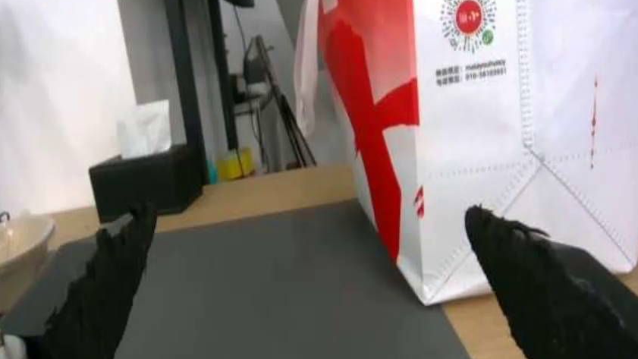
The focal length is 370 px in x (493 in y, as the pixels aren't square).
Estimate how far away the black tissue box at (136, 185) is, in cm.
78.1
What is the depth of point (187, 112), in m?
1.01
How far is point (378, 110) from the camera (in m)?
0.35
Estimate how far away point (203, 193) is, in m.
0.86
